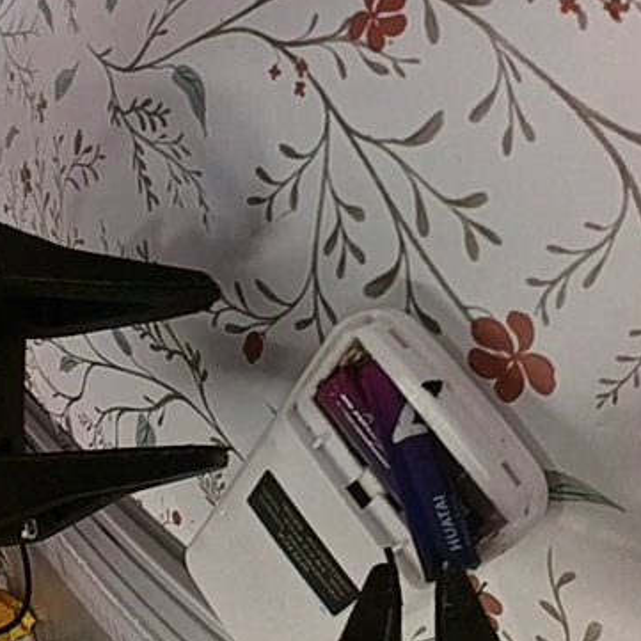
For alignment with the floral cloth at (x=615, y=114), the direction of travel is right.
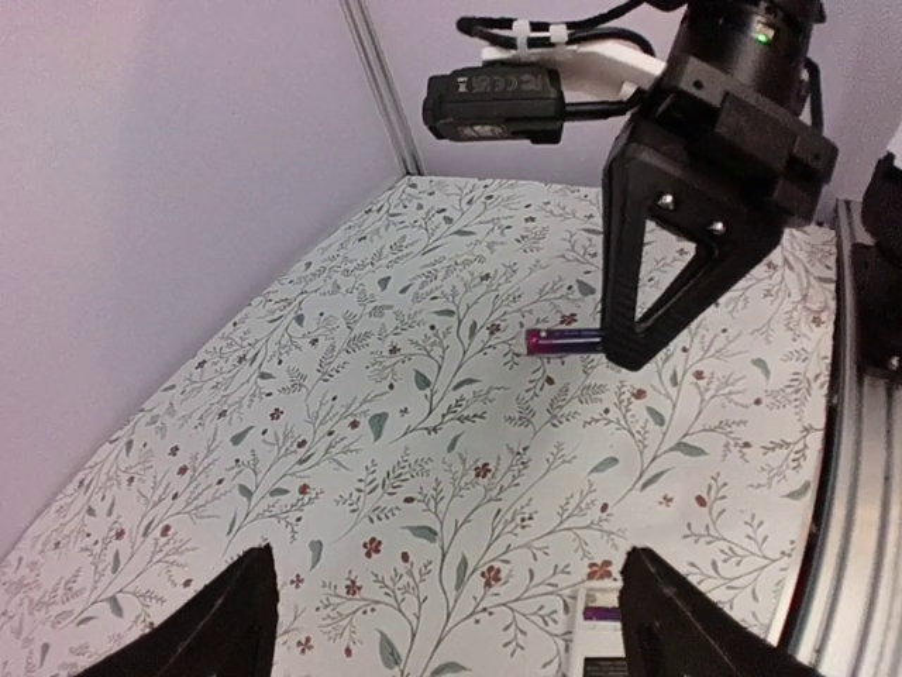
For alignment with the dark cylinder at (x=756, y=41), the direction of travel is right.
